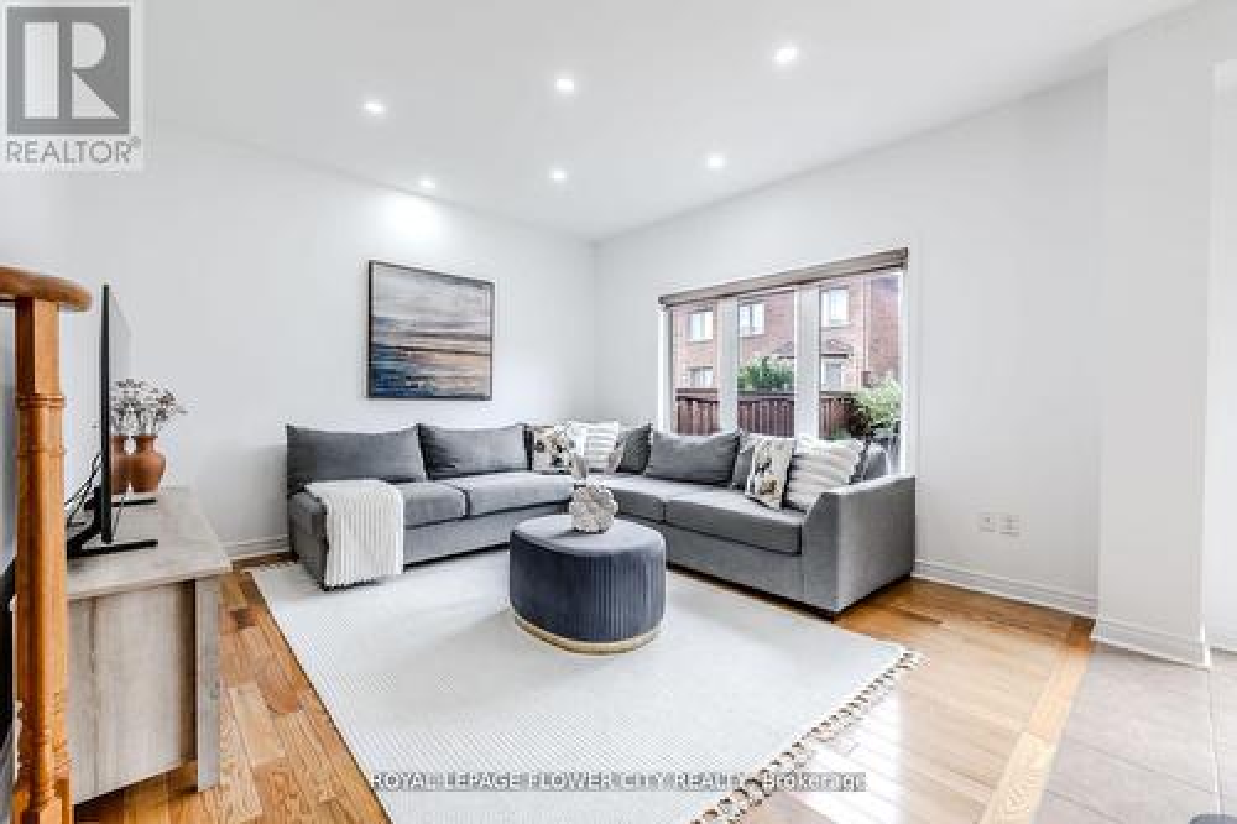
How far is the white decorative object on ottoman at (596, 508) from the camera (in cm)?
245.7
